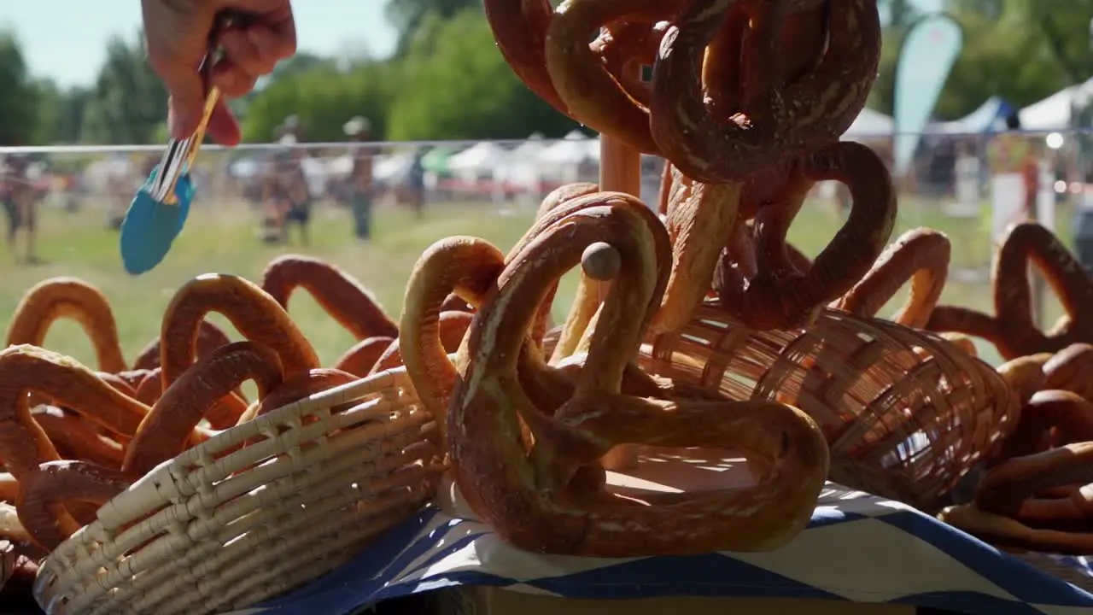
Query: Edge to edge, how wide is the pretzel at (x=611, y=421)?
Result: 0.25 metres
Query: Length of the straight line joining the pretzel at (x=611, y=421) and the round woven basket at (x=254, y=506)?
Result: 0.28 metres
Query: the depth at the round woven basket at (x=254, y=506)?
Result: 1.44 metres
